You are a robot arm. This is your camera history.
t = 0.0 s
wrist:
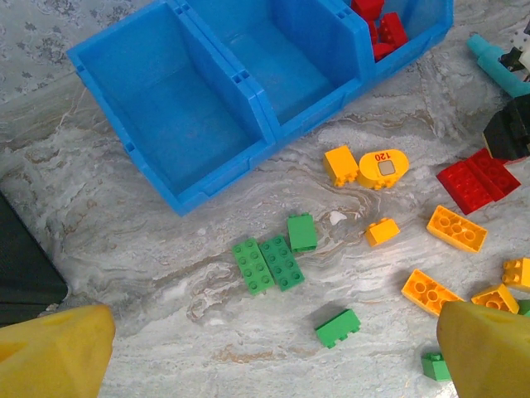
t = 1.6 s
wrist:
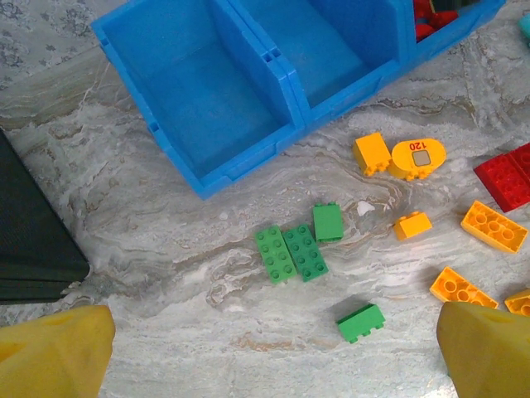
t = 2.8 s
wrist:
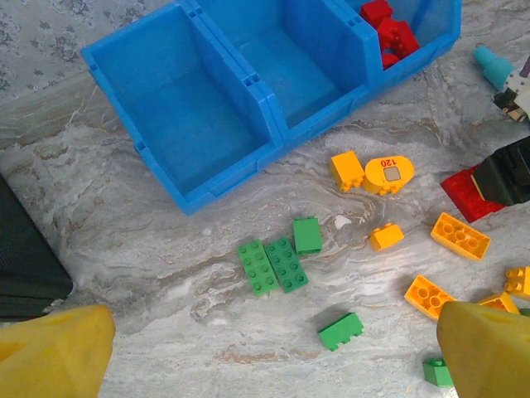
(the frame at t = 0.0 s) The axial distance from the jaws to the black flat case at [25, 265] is 0.223 metres.
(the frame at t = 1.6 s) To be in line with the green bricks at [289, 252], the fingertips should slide 0.020 metres to the right.
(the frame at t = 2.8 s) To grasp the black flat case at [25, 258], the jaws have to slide left.
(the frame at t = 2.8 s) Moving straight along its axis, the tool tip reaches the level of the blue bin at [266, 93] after 0.318 metres.
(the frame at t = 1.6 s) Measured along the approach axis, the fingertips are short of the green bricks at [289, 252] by 0.255 metres.
